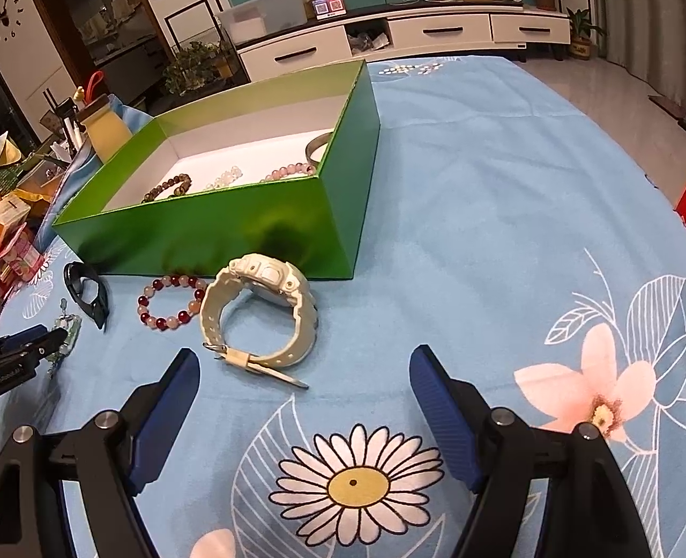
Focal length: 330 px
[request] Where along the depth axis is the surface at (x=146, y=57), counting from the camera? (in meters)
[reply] Approximately 2.556 meters.
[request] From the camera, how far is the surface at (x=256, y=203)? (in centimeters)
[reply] Approximately 15.9 centimeters.
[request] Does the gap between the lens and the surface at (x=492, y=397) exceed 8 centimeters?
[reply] Yes.
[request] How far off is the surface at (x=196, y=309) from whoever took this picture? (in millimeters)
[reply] Approximately 207 millimeters.
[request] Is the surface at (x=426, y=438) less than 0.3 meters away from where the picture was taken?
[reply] Yes.
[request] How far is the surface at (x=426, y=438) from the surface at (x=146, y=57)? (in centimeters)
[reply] Approximately 411.4 centimeters.
